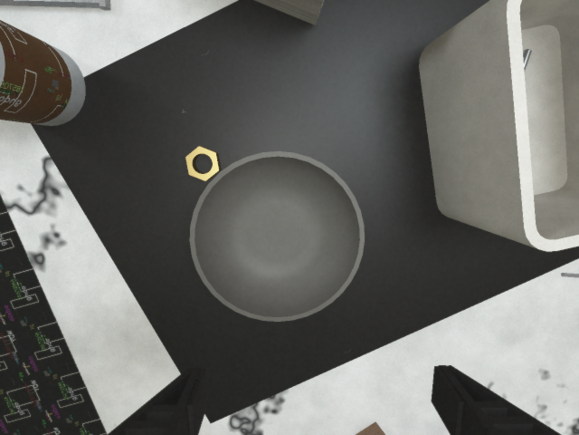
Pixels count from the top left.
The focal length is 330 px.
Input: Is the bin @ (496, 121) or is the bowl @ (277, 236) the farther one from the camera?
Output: The bowl.
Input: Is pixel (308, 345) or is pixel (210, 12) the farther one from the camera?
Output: Pixel (308, 345).
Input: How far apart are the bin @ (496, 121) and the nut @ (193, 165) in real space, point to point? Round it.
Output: 17 cm.
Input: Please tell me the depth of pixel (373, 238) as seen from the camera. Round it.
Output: 24 cm.
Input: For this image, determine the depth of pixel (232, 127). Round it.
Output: 22 cm.
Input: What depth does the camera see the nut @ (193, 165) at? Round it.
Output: 21 cm.
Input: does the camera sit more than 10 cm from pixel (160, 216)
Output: Yes.
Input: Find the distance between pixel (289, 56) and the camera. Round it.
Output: 21 cm.
